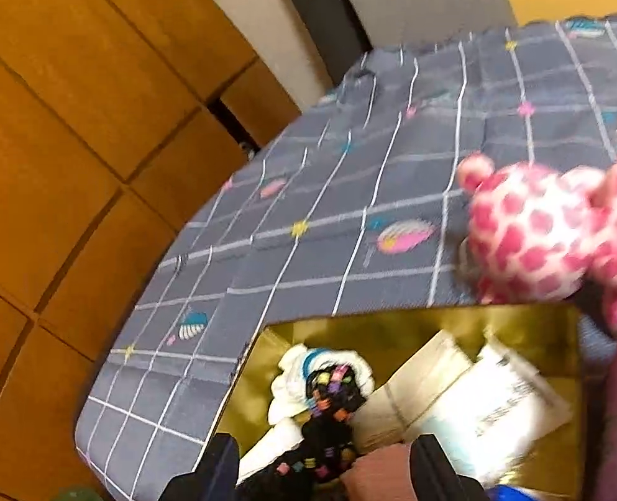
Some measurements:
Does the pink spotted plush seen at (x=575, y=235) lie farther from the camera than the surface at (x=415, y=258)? No
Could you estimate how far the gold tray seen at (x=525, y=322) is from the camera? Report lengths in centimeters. I'd estimate 21.9 cm.
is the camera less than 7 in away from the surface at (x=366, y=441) No
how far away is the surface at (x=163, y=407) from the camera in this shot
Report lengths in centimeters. Around 43.9 cm.
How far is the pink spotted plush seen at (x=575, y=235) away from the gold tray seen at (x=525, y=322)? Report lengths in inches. It comes to 2.7 in.
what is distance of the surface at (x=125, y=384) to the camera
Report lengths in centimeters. Depth: 54.0 cm.
